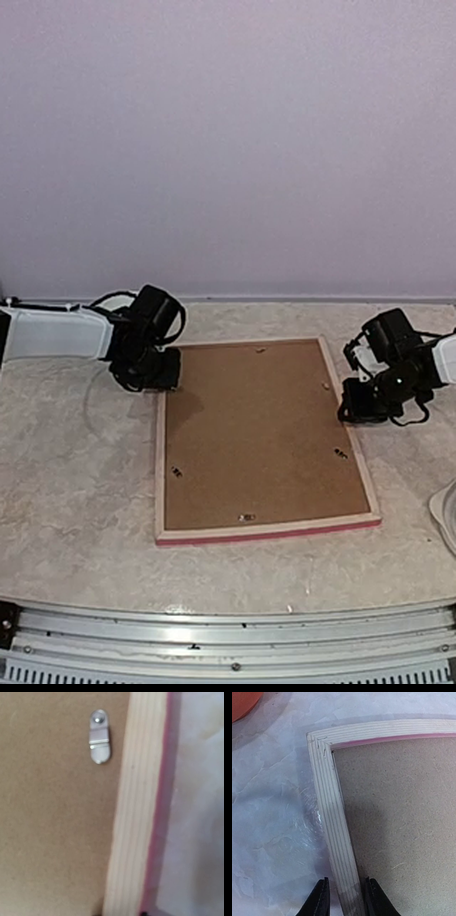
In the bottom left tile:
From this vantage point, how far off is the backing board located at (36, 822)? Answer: Around 113 mm.
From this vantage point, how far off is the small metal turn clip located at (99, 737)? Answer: Around 108 mm.
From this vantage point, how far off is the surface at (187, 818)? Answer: Around 99 mm.
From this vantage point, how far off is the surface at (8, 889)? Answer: Around 116 mm.
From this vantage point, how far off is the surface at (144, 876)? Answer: Around 102 mm.
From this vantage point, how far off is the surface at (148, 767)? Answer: Around 104 mm.
